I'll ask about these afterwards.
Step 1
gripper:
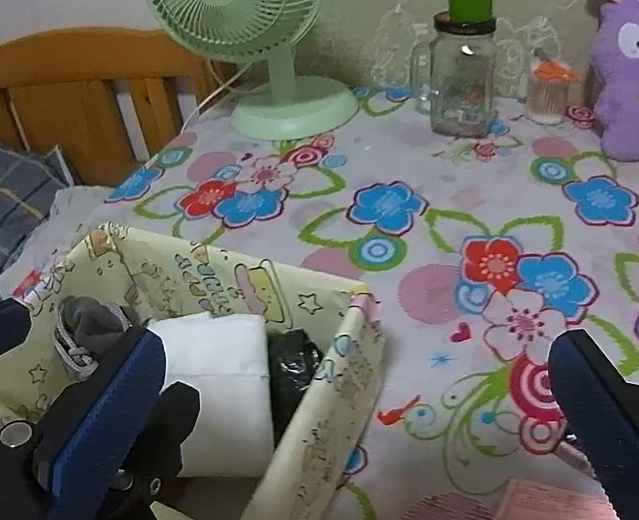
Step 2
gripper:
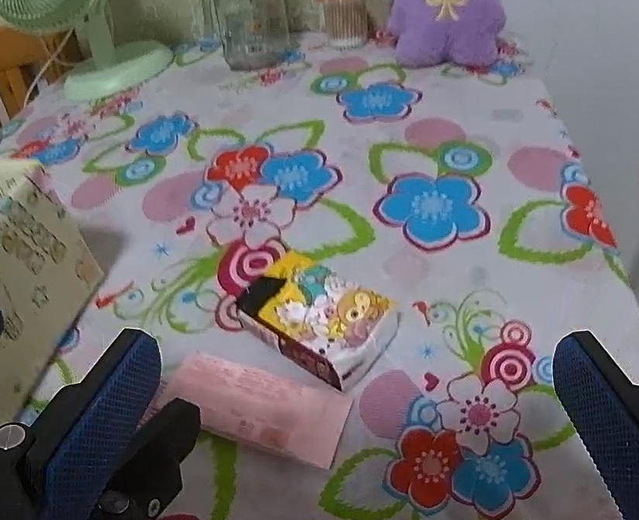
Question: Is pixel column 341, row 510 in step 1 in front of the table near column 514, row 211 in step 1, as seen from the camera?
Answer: Yes.

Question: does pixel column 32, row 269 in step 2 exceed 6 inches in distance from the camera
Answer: Yes.

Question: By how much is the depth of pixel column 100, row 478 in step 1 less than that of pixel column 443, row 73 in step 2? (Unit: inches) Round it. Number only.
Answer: 16

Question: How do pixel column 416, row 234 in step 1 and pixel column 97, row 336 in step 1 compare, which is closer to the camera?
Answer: pixel column 97, row 336 in step 1

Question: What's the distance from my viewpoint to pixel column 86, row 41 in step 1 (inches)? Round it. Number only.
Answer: 30

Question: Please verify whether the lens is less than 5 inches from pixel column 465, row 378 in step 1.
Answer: No.

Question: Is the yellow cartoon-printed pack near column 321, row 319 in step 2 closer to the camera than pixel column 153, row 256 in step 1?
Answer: Yes.

